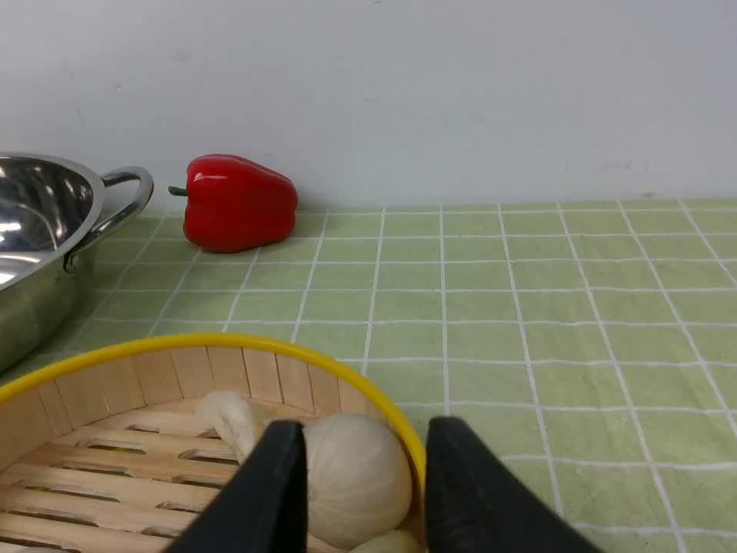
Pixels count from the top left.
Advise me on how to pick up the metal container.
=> Grip it firmly by its looped side handle and keep it level as you lift.
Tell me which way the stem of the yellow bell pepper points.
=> The bell pepper is red, not yellow, and its green stem points to the left.
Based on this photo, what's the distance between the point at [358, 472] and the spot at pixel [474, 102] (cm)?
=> Approximately 37 centimeters
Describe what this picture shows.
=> A dark two-fingered gripper hovers over a yellow-rimmed bamboo basket holding pale, rounded items, with a shiny metal bowl and a red bell pepper behind it on a green tiled counter against a white wall.
